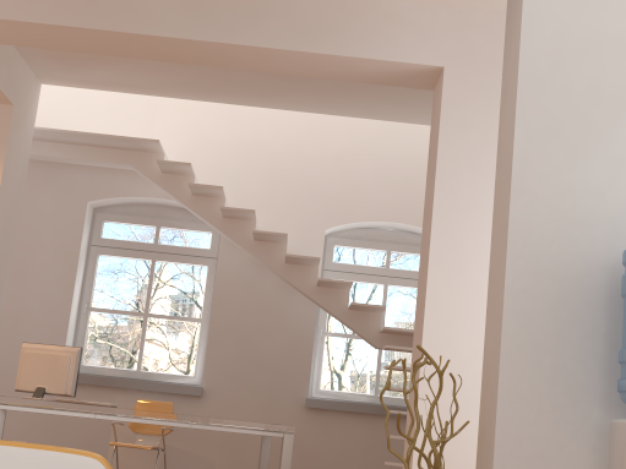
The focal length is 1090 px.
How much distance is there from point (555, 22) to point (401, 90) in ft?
14.4

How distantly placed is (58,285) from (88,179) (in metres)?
1.06

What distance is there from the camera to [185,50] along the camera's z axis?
684 cm

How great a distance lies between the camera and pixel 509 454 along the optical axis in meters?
3.83

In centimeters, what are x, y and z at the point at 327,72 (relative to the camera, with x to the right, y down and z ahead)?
(9, -105, 698)

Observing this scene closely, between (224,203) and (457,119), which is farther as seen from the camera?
(224,203)

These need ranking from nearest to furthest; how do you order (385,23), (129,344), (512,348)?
(512,348) → (385,23) → (129,344)

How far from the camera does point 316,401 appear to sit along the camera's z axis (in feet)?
33.1

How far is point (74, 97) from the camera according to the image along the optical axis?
34.8ft

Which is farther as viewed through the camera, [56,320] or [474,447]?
[56,320]

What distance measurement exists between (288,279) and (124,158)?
6.08 feet

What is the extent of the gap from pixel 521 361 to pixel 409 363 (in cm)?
853

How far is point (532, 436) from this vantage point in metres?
3.84

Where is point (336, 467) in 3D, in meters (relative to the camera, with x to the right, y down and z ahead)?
(0.21, 2.12, 10.08)

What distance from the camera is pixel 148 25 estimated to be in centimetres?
662

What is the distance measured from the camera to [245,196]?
413 inches

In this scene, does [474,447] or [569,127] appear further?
[474,447]

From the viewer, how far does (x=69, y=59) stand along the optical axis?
8589 millimetres

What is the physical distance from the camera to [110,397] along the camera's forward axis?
10145 millimetres

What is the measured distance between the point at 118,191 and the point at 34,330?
1.50 meters

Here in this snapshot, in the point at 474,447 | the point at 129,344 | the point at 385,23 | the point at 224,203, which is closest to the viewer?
the point at 474,447

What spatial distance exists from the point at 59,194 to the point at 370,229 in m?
3.05

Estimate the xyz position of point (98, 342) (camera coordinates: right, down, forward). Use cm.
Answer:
(-240, 120, 1231)
